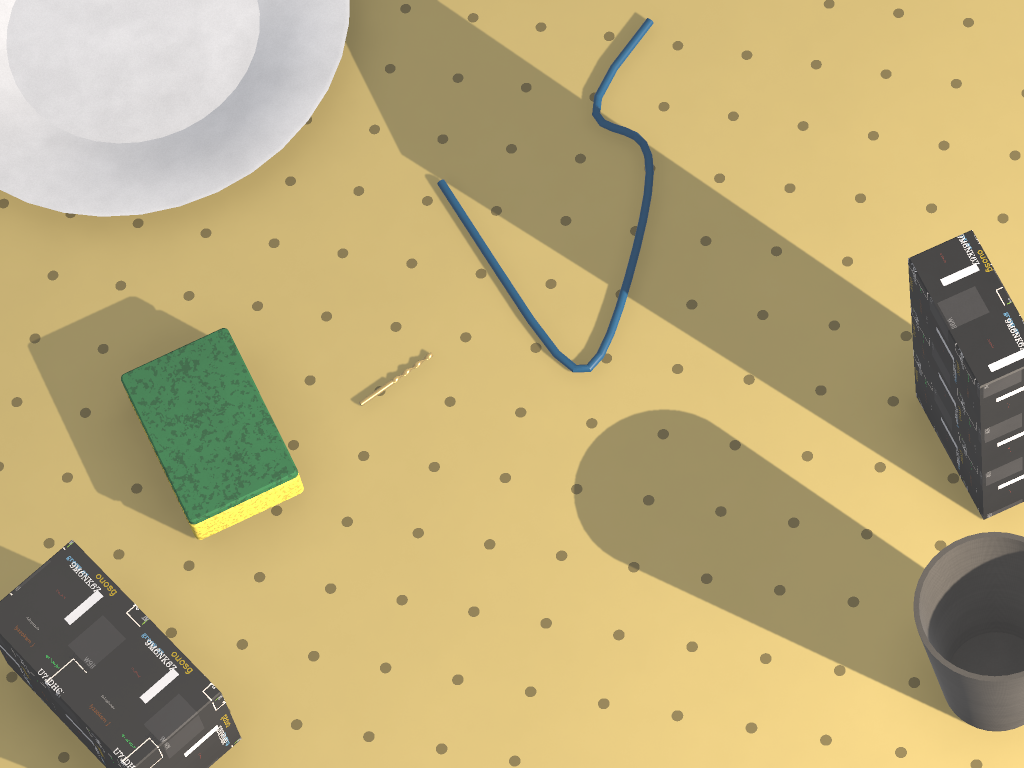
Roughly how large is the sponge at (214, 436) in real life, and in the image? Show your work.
True size ≈ 10.8 cm
Edges: (173, 351), (252, 515)
Size in pixels = √((252 − 173)² + (515 − 351)²) = 182 px
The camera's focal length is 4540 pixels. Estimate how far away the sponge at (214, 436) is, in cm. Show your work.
Depth = focal length × true size ÷ size in pixels = 4540 × 10.8 ÷ 182 = 269.4 cm
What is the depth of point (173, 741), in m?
2.47
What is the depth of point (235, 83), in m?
2.71
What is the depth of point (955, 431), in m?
2.51
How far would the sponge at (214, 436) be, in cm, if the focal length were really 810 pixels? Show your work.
Depth = focal length × true size ÷ size in pixels = 810 × 10.8 ÷ 182 = 48.1 cm
